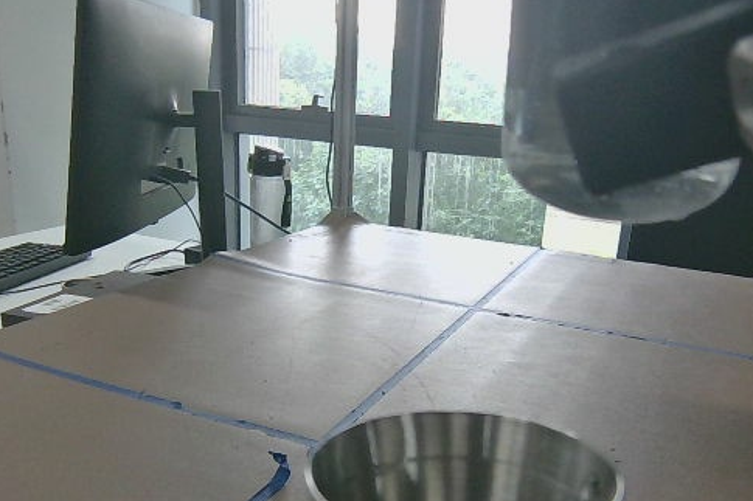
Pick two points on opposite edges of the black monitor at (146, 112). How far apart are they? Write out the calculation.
Actual span ≈ 31.1 cm
Endpoints: (145, 224), (147, 3)
Span in the image = √((147 - 145)² + (224 - 3)²) = 221 px
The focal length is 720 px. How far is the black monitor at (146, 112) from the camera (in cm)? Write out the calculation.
Depth = focal length × actual span / span in the image = 720 × 31.1 / 221 = 101.3 cm
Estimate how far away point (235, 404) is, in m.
0.61
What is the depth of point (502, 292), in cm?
98.0
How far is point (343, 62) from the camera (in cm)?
126.7
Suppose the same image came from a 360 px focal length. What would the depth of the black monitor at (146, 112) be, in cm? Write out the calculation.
Depth = focal length × actual span / span in the image = 360 × 31.1 / 221 = 50.7 cm
